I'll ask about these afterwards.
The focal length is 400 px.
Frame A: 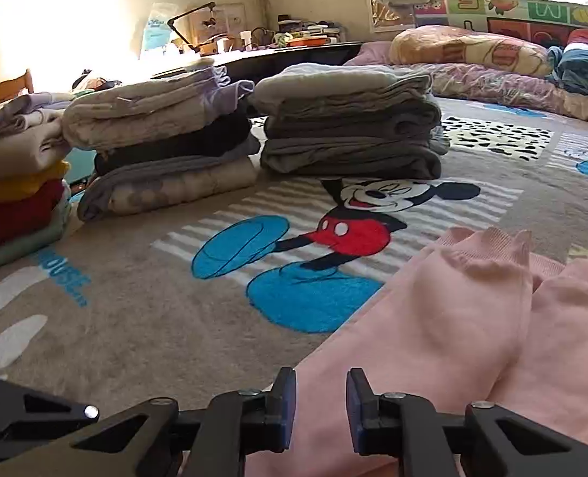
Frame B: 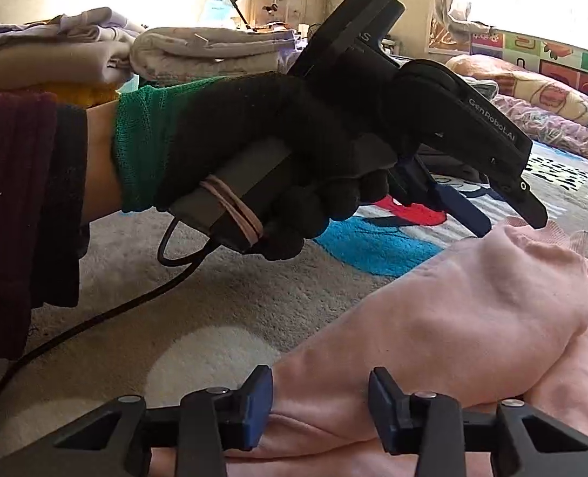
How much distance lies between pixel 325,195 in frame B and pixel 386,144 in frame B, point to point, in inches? 2 inches
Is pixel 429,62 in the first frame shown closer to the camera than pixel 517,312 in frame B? No
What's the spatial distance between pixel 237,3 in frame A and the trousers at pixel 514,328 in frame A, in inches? 91 inches
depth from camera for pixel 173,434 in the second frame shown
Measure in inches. 3 inches
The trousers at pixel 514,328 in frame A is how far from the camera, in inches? 8 inches
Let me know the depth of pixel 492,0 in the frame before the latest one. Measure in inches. 51 inches
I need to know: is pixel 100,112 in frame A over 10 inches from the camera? Yes
